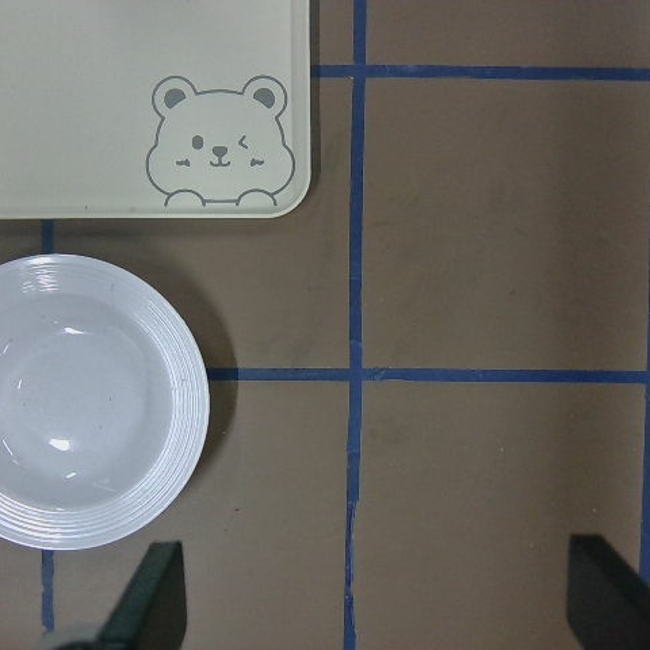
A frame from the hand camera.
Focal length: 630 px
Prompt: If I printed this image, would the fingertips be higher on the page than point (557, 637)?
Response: Yes.

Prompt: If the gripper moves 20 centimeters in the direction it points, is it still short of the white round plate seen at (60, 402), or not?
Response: Yes.

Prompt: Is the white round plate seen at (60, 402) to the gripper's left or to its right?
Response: Left.

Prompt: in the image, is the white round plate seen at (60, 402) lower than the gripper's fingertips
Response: No.

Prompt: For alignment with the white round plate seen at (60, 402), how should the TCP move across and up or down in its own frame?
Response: 22.3 centimeters left; 4.2 centimeters down.

